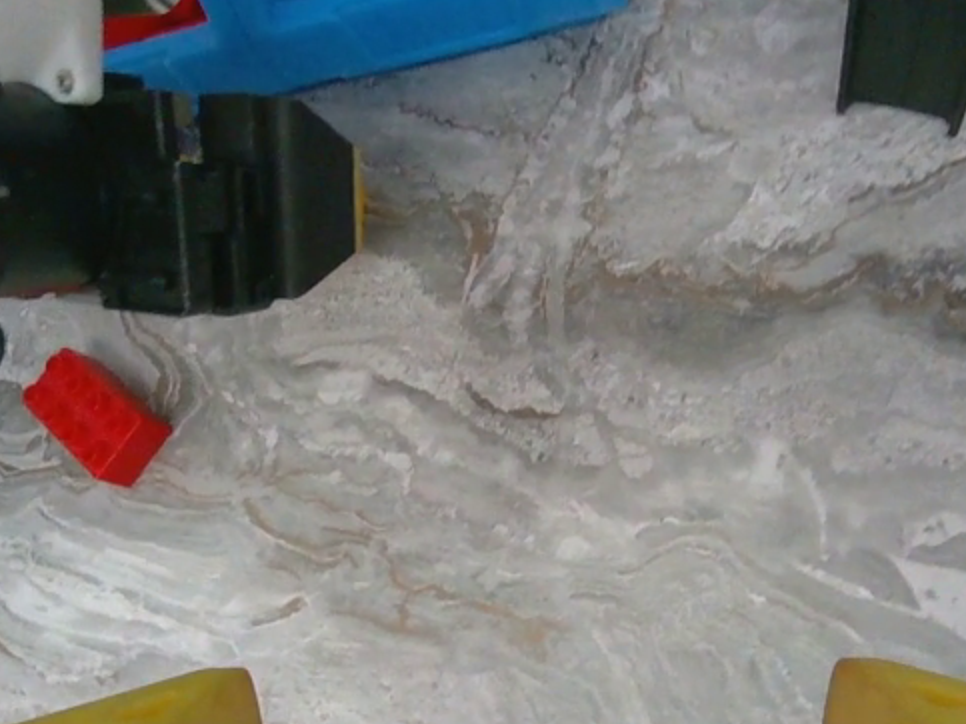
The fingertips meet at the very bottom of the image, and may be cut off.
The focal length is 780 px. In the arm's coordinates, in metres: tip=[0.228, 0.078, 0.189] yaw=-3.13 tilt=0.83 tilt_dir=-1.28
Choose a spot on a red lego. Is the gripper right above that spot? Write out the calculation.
Red lego: at (85, 407)
Spot straight below the gripper: (701, 692)
Error right in the picture ≈ -0.246 m
Error up in the picture ≈ 0.118 m
Picture right, in the arm's axes = (cos(yaw), sin(yaw)) = (cos(-3.13), sin(-3.13)) = (-1.000, -0.012)
Picture up, in the arm's axes = (-sin(yaw), cos(yaw)) = (0.012, -1.000)
Move = error right * picture right + error up * picture up = -0.246 * (-1.000, -0.012) + 0.118 * (0.012, -1.000) = (0.247, -0.115) m
New position = tip + move = (0.228, 0.078) + (0.247, -0.115) = (0.475, -0.037) m
Length of the move = sqrt(0.247^2 + (-0.115)^2) = 0.272 m
Lined up (within 0.02 m)? 0.272 >= 0.02, so no
